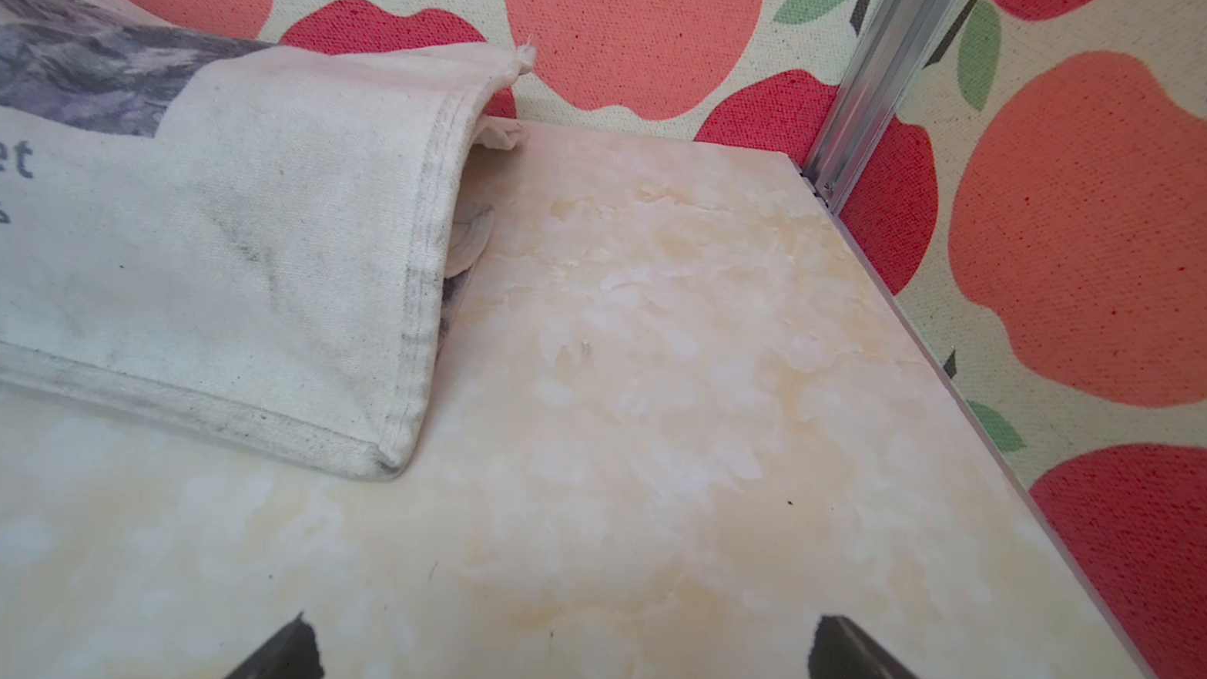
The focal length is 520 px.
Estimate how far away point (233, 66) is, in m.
0.185
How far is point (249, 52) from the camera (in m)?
0.202
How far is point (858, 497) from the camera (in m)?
0.213
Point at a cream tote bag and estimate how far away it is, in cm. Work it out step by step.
Pixel: (138, 231)
Endpoints: (116, 407), (172, 26)
Size in pixels = √((172 − 116)² + (407 − 26)²) = 385 px
Actual size ≈ 13.6 cm
Distance = focal length × actual size / size in pixels = 520 × 13.6 / 385 = 18.4 cm
